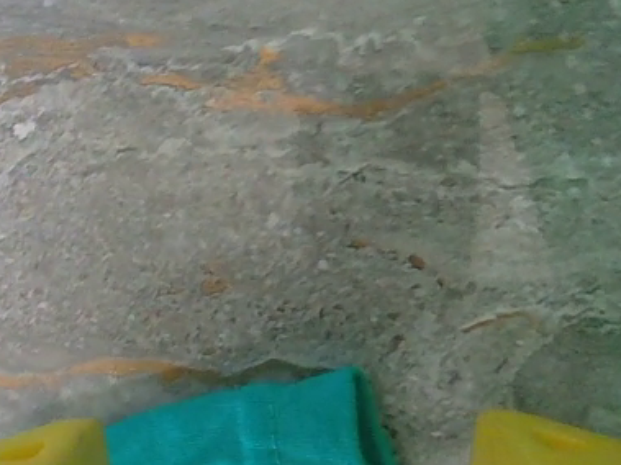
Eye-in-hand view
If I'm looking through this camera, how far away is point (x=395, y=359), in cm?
10.4
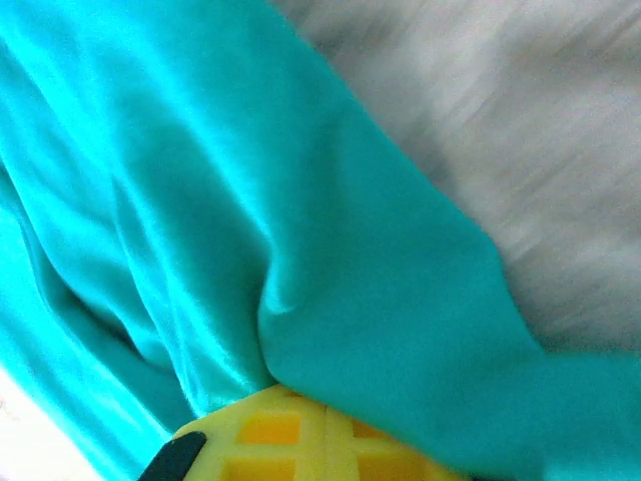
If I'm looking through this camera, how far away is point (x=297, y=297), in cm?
7.8
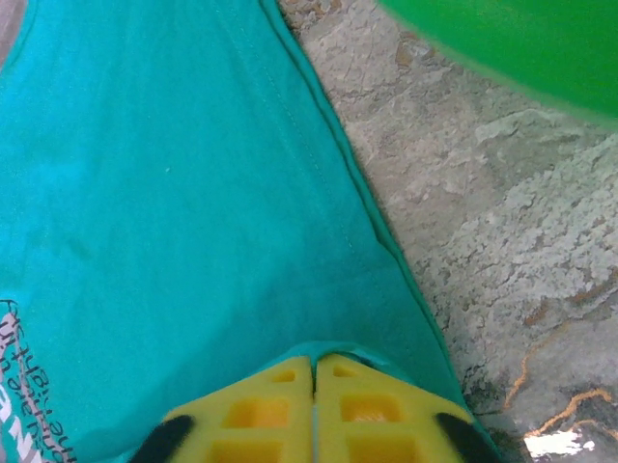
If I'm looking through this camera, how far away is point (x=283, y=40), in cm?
14.0
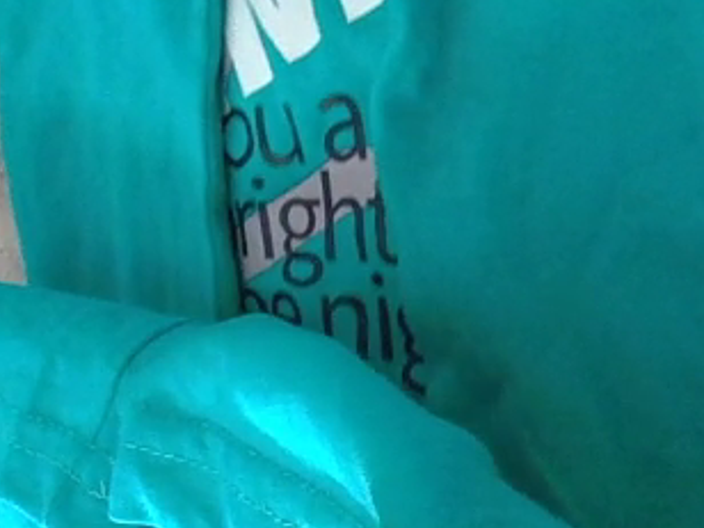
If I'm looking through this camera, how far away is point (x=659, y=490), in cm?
14.1
